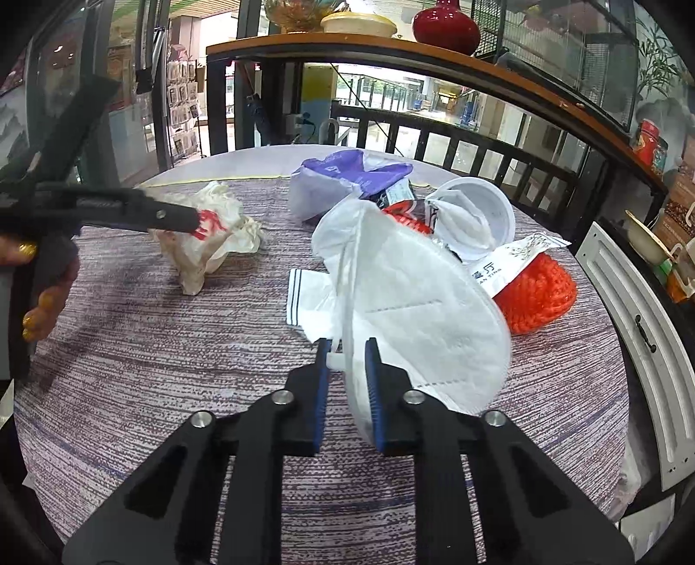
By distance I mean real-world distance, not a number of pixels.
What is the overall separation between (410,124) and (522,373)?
3.788 feet

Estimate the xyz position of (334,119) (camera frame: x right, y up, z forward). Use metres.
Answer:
(-0.066, 0.729, 1.045)

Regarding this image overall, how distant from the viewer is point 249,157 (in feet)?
1.539

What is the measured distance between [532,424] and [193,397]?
0.226 meters

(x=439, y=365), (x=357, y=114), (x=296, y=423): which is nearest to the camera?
(x=296, y=423)

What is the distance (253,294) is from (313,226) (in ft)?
0.388

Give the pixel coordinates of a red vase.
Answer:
(447,21)

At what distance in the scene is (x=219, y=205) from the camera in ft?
0.679

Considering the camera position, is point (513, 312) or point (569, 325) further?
point (569, 325)

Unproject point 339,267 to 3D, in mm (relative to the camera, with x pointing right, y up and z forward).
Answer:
(-6, 9, 167)

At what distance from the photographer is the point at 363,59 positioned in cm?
65.1

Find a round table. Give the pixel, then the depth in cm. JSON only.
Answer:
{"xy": [173, 347], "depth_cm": 15.5}

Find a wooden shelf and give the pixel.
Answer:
(391, 47)

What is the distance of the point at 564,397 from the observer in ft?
0.490

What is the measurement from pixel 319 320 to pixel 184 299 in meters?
0.116

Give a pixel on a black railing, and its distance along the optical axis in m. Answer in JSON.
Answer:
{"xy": [469, 144], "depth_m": 1.035}

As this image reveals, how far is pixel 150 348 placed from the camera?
150 mm

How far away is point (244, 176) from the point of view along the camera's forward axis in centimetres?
38.9

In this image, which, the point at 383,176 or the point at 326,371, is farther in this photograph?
the point at 383,176

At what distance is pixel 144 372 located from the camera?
135 mm

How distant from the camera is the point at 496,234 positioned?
0.769 feet
